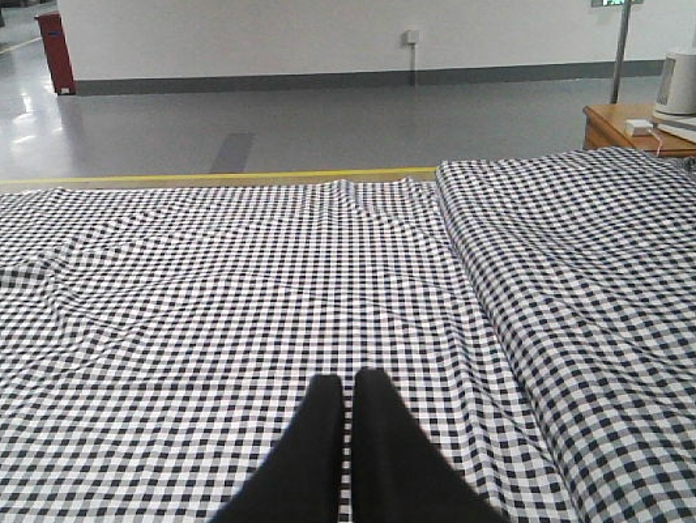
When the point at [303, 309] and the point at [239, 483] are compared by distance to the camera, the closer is the point at [239, 483].
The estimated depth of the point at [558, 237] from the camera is 107.5 centimeters.
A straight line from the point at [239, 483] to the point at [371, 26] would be 424.3 centimeters long.
